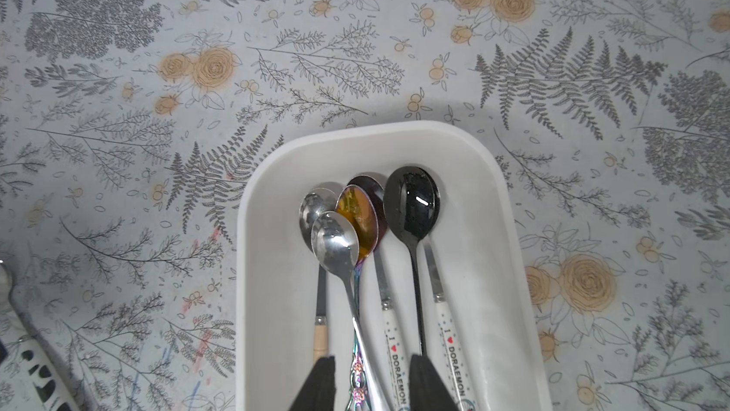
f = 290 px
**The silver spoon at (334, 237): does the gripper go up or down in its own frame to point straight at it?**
Down.

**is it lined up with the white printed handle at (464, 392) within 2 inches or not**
Nope.

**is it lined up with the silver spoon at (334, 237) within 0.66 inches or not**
Nope.

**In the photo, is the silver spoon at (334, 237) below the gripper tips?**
Nope.

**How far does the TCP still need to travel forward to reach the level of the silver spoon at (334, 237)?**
4.8 inches.

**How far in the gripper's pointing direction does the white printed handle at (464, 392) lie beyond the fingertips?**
2.4 inches.

